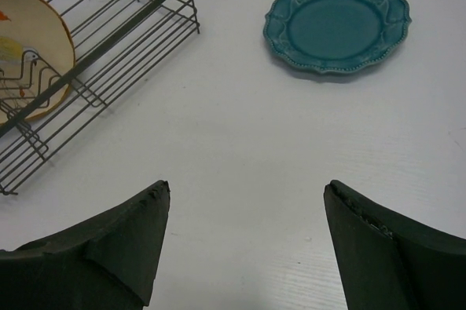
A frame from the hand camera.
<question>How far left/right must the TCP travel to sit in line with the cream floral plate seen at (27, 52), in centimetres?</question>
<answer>I'd say 31.0 centimetres left.</answer>
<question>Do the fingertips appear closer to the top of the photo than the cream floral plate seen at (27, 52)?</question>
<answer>No.</answer>
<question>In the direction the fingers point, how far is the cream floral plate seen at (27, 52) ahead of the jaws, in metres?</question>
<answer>Approx. 0.300 metres.</answer>
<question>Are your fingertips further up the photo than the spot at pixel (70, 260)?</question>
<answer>Yes.</answer>
